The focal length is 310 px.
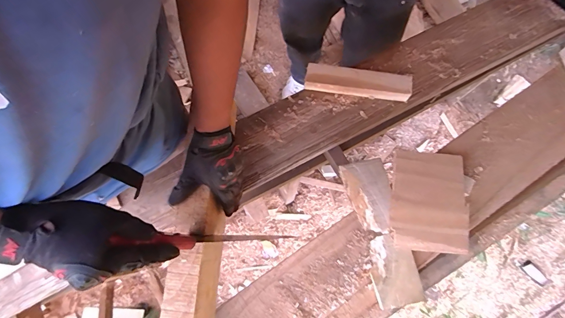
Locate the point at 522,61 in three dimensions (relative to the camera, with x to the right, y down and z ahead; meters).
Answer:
(1.167, -0.472, 1.523)

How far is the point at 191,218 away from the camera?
21.45 inches

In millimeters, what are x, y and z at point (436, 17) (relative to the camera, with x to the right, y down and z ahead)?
(713, -656, 1448)

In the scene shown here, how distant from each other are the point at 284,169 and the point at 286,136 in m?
0.077

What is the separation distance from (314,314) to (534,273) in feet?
5.530

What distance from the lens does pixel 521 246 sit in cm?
163.2

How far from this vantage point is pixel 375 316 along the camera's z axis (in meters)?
0.637

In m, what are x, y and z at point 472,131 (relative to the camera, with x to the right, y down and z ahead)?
(0.428, -0.062, 0.706)

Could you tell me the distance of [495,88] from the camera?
1.547m

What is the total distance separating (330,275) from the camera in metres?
0.628

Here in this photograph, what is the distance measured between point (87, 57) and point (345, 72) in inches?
22.58

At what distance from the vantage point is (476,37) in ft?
2.503

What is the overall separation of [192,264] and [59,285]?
0.321 m

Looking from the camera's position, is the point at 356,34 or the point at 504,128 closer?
the point at 504,128

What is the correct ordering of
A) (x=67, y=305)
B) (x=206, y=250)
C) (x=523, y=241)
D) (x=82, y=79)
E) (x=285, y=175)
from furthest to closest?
1. (x=523, y=241)
2. (x=67, y=305)
3. (x=285, y=175)
4. (x=206, y=250)
5. (x=82, y=79)

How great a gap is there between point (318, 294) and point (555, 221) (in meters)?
1.672

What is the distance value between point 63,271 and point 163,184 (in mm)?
357

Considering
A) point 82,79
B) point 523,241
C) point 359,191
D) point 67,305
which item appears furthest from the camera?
point 523,241

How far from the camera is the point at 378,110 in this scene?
28.28 inches

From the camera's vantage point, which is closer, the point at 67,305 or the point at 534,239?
the point at 67,305

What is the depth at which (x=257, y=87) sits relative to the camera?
4.527ft

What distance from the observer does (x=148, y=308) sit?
1298mm

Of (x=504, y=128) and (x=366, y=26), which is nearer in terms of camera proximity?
(x=504, y=128)
